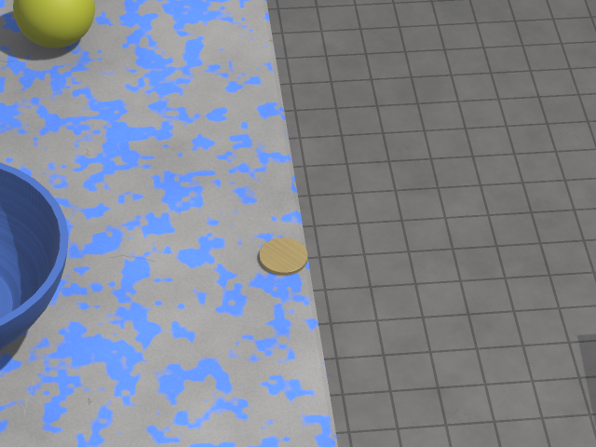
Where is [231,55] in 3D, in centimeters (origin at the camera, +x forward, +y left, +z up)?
(80.5, 2.9, 7.4)

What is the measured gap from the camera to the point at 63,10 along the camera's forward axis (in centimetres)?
78.2

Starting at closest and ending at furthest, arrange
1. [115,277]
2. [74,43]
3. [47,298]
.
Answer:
1. [47,298]
2. [115,277]
3. [74,43]

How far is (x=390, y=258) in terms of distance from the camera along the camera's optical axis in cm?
187.6

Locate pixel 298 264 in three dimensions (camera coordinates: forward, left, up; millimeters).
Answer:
(711, 0, -16)

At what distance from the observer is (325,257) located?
6.150 ft

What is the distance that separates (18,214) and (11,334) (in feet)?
0.218

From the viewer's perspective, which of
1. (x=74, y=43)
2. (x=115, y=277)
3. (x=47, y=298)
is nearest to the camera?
(x=47, y=298)

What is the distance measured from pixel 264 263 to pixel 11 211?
99mm

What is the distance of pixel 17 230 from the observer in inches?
27.54

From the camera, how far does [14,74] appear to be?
0.793 metres

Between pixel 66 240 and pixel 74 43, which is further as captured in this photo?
pixel 74 43

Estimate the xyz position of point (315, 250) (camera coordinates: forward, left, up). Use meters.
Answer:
(1.881, -0.018, -0.028)

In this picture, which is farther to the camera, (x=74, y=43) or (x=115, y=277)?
(x=74, y=43)

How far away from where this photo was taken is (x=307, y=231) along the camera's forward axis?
190.1 centimetres

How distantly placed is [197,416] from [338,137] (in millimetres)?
1361

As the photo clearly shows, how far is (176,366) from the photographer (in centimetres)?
67.5

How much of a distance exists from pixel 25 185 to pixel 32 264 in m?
0.030

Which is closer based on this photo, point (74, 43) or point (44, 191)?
point (44, 191)

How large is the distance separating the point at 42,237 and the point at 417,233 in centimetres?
123.3

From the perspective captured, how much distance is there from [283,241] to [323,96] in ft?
4.411

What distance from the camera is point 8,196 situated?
2.292ft

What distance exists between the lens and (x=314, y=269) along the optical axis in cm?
186.2
